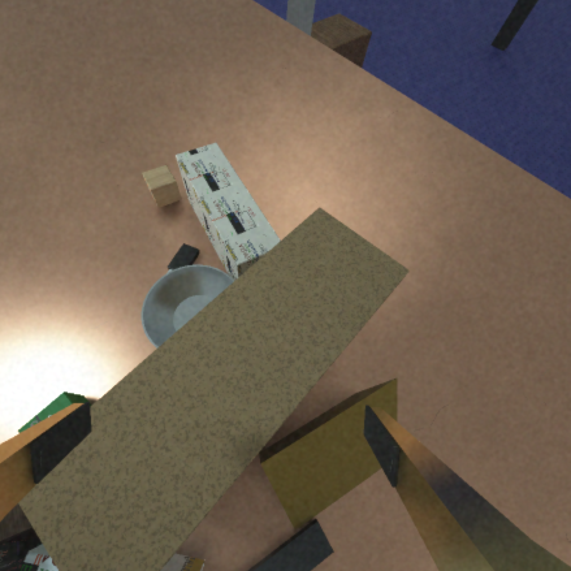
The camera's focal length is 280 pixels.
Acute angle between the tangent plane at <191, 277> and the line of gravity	40°
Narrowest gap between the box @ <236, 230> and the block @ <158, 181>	0.009 m
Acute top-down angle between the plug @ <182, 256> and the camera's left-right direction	69°
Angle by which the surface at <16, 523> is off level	89°
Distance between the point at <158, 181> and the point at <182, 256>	0.097 m
